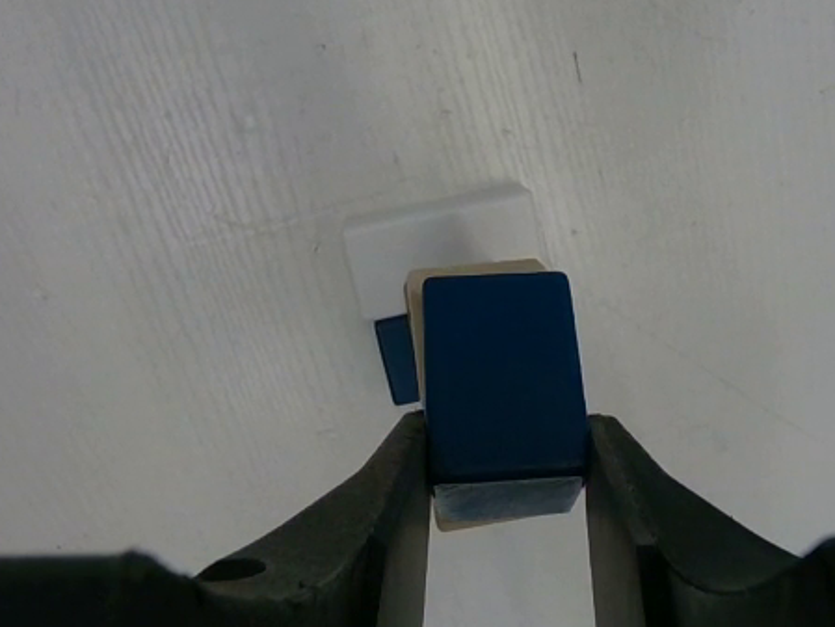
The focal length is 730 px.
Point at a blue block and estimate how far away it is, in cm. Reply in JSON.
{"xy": [504, 400], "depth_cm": 13.4}
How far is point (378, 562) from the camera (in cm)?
8.4
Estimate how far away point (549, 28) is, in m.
0.218
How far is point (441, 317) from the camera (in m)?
0.138
